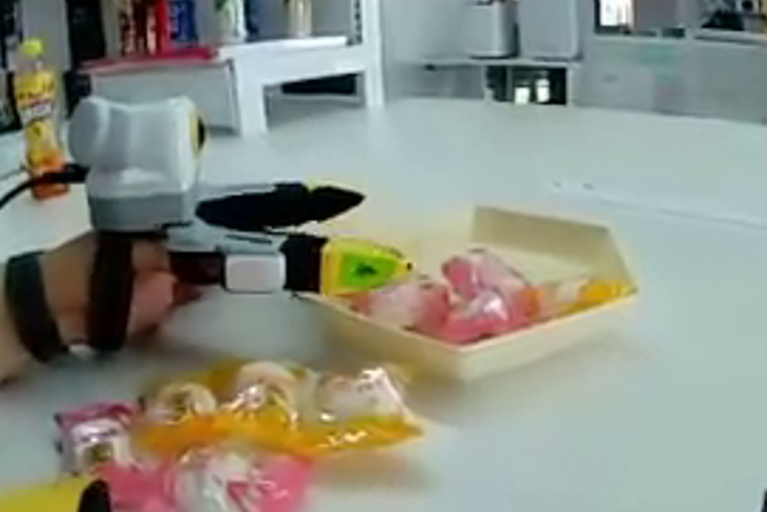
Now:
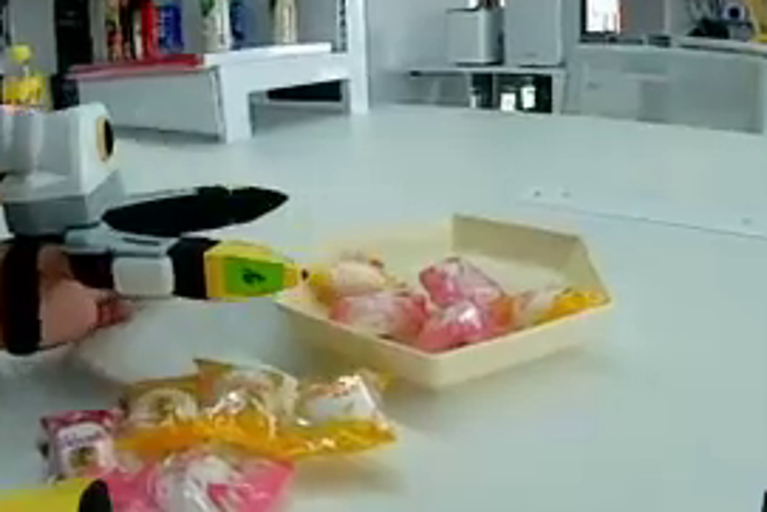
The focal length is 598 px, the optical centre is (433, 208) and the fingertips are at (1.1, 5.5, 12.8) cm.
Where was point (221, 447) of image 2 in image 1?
[241, 443]
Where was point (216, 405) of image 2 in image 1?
[236, 400]
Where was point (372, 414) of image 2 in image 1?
[396, 408]
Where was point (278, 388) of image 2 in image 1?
[300, 382]
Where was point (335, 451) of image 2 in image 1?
[358, 446]
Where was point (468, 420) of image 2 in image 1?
[493, 413]
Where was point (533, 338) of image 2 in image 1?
[559, 330]
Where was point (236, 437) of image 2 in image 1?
[256, 432]
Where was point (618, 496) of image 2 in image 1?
[646, 491]
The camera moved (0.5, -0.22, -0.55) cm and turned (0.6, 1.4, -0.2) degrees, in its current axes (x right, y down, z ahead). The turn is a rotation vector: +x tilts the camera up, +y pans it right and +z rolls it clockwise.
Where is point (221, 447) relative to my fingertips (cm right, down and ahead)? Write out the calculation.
In image 1: (241, 443)
Lens distortion: too large to triangulate
Depth: about 23.8 cm
Right of the camera: about -9.4 cm
Down from the camera: about 10.6 cm
From the fingertips = (right, down, depth) - fingertips = (-9.4, 10.6, 23.8) - (1.1, 5.5, 12.8) = (-10.5, 5.1, 11.0) cm
Would closing now pinch that exact spot? no
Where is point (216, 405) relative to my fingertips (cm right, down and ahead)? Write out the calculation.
In image 1: (236, 400)
Lens distortion: too large to triangulate
Depth: about 25.9 cm
Right of the camera: about -10.3 cm
Down from the camera: about 9.3 cm
From the fingertips = (right, down, depth) - fingertips = (-10.3, 9.3, 25.9) - (1.1, 5.5, 12.8) = (-11.4, 3.8, 13.1) cm
Would closing now pinch that exact spot? no
